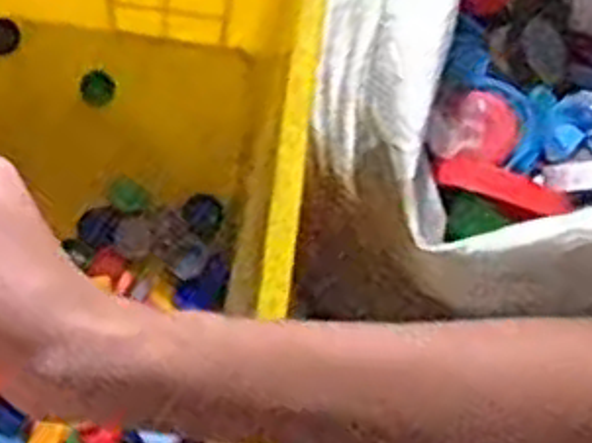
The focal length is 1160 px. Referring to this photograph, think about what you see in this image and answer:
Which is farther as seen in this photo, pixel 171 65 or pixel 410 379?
pixel 171 65

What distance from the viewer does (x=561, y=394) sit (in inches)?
18.00

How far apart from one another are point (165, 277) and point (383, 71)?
0.33 m

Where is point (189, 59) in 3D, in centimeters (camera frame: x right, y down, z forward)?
(-9.1, -13.7, 97.8)

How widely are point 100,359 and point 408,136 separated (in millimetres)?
278

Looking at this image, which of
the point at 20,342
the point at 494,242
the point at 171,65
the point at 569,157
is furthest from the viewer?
the point at 171,65

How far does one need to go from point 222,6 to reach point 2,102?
0.24 metres

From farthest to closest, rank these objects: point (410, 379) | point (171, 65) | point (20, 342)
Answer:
point (171, 65) → point (410, 379) → point (20, 342)

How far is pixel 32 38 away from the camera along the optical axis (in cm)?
97.8

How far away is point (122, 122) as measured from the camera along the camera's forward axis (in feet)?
3.28

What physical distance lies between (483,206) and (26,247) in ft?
1.17

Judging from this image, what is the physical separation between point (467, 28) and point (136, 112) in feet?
1.02

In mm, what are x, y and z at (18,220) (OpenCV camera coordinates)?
(-102, 0, 423)

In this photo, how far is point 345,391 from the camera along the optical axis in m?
0.45

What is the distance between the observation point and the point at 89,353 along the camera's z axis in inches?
16.40

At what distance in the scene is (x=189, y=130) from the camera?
1.00 meters

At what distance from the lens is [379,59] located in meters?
0.67

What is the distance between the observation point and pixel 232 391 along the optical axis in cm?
43.7

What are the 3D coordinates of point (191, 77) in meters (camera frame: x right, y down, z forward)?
(-0.090, -0.123, 0.986)

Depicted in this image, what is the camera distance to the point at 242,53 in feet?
3.21

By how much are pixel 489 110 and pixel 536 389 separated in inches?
12.80

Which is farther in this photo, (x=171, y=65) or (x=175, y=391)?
(x=171, y=65)
